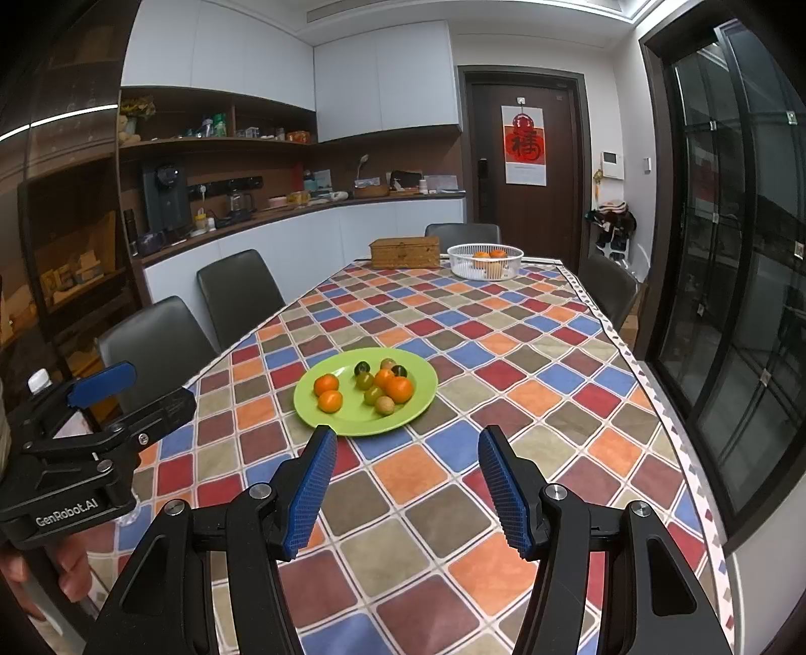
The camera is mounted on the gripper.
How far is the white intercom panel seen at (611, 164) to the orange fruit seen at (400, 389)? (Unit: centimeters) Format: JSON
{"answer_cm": 242.0}
